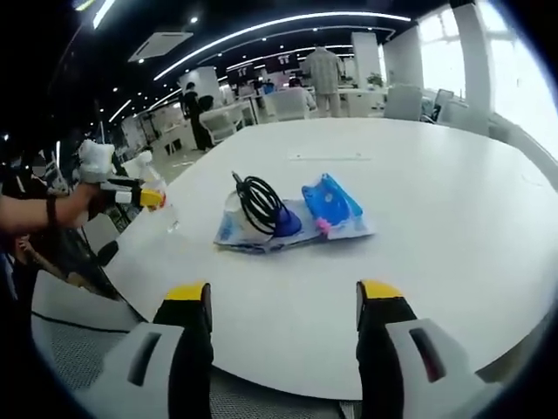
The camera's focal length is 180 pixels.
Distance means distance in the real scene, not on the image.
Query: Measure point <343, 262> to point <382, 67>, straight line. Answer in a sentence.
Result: I'd say 573 cm.
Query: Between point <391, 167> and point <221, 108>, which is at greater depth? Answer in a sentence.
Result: Point <221, 108> is the farther one.
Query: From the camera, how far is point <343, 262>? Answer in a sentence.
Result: It's 26 cm away.
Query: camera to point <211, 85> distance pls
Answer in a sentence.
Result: Point <211, 85> sits about 452 cm away.
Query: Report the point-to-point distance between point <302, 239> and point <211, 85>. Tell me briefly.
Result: Looks like 612 cm.
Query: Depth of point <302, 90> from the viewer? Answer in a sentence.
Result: It's about 198 cm away.
